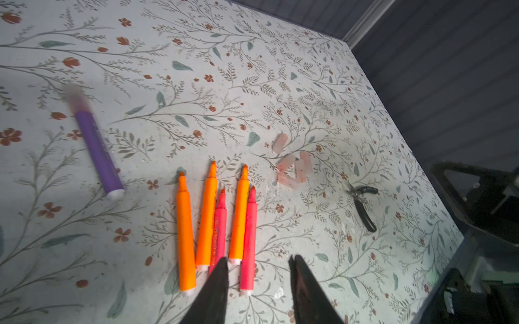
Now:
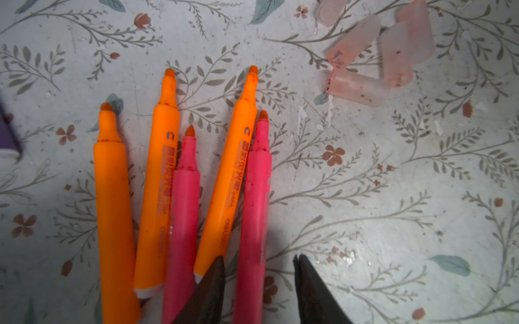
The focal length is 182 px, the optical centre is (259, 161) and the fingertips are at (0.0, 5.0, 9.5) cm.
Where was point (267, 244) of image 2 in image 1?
[255, 247]
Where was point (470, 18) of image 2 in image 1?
[323, 160]
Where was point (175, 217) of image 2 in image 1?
[219, 231]
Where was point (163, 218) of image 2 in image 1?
[212, 231]
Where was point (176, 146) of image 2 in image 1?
[216, 197]
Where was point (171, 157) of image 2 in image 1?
[214, 202]
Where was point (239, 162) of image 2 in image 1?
[245, 207]
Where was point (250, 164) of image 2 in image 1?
[248, 208]
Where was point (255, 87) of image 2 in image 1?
[247, 174]
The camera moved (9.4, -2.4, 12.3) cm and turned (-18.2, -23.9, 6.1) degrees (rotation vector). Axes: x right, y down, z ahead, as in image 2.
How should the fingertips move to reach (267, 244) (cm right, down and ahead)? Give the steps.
Match in image 1: (255, 247)
Lens distortion: small
Without the rotation = (255, 247) rotated by (18.2, 23.9, -6.1) degrees = (338, 183)
Shift in x = 338 - 267 = 71 px
Pixels from centre = 338 - 259 = 79 px
Depth = (focal length × move right - pixels from centre × move ahead) / shift = (182 × 9.4 - 79 × 12.3) / 71 = (1710.8 - 971.7) / 71 = 739.1 / 71 = 10.4 cm
Right of the camera ≈ 0.5 cm
Down from the camera ≈ 4.4 cm
Offset = (right, down, depth) - fingertips = (0.5, 4.4, 10.4) - (0.0, 5.0, 9.5) = (0.5, -0.6, 0.9) cm
Would closing now pinch that exact spot? maybe
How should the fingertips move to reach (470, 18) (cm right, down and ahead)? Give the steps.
Match in image 1: (323, 160)
Lens distortion: small, but non-square pixels can throw off triangulation
Estimated depth ≈ 13.5 cm
Right of the camera ≈ 15.7 cm
Down from the camera ≈ -10.0 cm
Offset = (right, down, depth) - fingertips = (15.7, -10.0, 13.5) - (0.0, 5.0, 9.5) = (15.7, -15.0, 4.0) cm
Would closing now pinch that exact spot? no
